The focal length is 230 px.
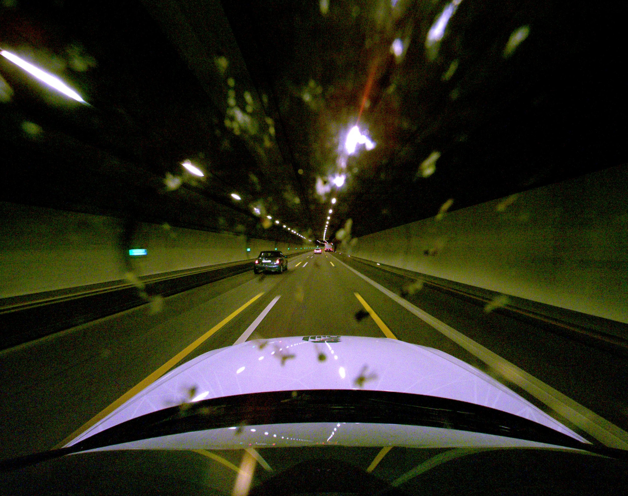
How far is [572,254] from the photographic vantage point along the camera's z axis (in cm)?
544

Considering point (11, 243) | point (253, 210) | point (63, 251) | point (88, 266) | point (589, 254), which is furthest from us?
point (253, 210)

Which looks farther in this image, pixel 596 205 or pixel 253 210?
pixel 253 210

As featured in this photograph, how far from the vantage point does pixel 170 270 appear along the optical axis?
49.7 feet

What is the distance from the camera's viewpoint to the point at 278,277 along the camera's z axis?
12.3 metres

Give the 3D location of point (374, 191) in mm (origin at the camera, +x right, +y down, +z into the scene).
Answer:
(3599, -3495, 15093)

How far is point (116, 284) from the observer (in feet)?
33.2

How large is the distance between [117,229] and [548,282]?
16581 millimetres

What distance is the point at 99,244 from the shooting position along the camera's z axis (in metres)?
10.6

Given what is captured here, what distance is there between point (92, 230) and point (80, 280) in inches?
84.2

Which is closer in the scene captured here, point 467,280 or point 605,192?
point 605,192

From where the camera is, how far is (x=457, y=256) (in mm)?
10015

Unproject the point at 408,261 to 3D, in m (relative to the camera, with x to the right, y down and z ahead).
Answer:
(5.80, 0.93, 15.06)

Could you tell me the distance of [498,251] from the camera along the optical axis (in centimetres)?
772

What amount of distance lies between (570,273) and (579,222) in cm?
115

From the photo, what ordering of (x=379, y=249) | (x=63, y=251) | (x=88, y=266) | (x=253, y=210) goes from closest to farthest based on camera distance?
(x=63, y=251) → (x=88, y=266) → (x=253, y=210) → (x=379, y=249)

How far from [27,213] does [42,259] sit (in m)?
1.64

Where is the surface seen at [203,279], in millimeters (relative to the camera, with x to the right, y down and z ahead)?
(-4910, 1387, 10004)

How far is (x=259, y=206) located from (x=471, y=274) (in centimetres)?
1600

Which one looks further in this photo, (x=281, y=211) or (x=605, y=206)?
(x=281, y=211)

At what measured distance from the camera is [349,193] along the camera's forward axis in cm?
1593

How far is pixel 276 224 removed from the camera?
34.0 metres

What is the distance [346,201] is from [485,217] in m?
11.3
